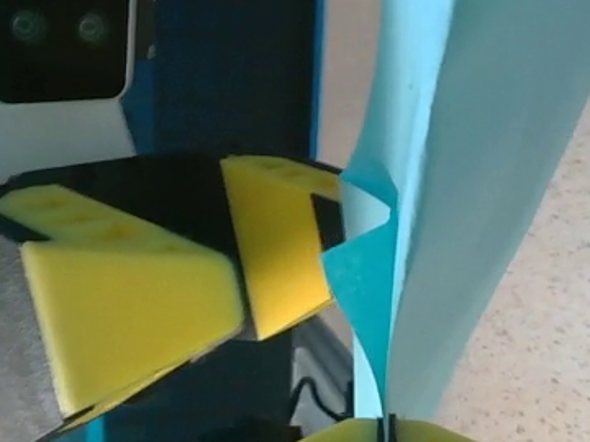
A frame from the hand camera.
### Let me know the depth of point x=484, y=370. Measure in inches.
approx. 14.9 in

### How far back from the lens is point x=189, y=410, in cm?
approx. 77.7 cm

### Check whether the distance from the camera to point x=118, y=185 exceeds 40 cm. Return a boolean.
false

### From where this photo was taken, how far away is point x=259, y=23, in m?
approx. 0.701 m

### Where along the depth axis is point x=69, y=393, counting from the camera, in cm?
approx. 12.7 cm

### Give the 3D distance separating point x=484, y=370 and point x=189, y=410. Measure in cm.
approx. 48.2 cm

